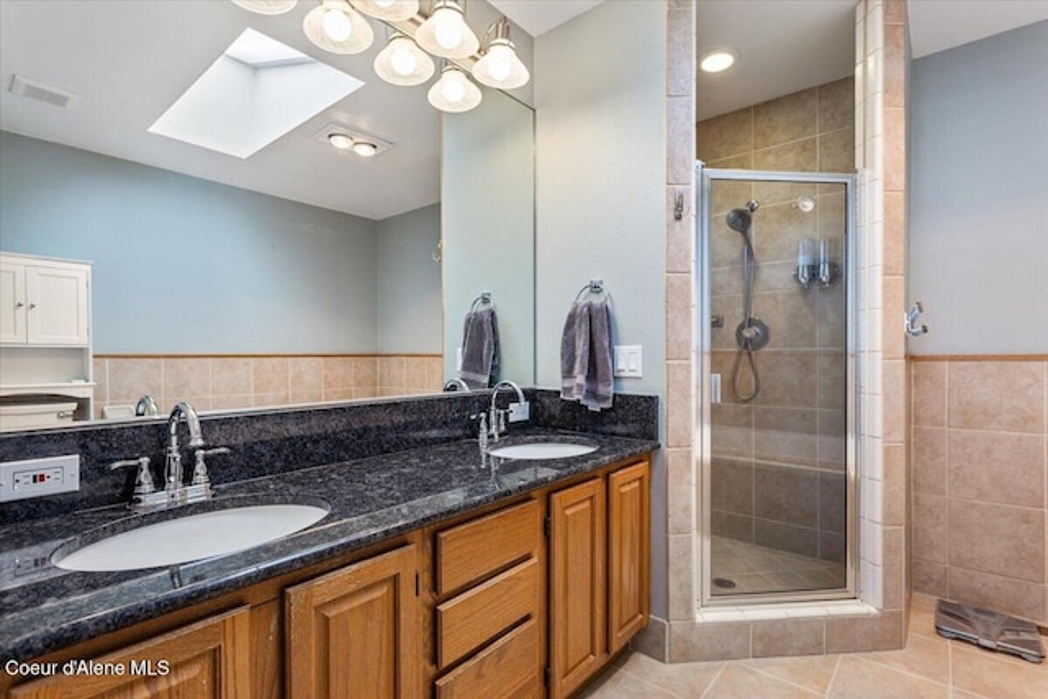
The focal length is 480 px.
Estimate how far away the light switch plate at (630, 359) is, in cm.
188.7
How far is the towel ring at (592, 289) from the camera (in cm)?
197.5
